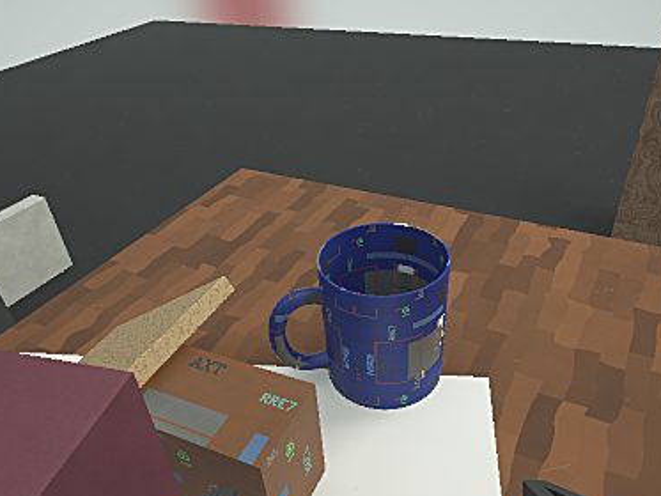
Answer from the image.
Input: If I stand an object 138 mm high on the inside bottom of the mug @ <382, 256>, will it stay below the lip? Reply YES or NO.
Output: NO.
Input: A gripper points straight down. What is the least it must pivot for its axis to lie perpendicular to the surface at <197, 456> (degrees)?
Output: 90°.
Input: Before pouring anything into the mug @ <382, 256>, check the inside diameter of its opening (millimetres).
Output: 72 mm.
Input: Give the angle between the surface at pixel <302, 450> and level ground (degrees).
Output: 90°.
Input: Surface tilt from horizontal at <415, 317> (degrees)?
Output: 89°.
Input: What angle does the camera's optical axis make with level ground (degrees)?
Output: 33°.
